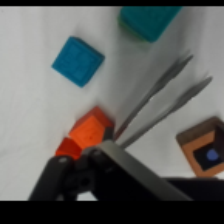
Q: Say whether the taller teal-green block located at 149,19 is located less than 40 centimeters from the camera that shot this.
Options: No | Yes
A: Yes
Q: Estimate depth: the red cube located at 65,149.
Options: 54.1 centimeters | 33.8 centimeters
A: 33.8 centimeters
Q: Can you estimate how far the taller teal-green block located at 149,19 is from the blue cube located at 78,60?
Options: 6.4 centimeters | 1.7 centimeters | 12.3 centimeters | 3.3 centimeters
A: 12.3 centimeters
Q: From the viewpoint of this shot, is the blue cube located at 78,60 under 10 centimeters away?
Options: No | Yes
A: No
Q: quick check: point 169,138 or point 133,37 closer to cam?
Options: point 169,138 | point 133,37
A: point 133,37
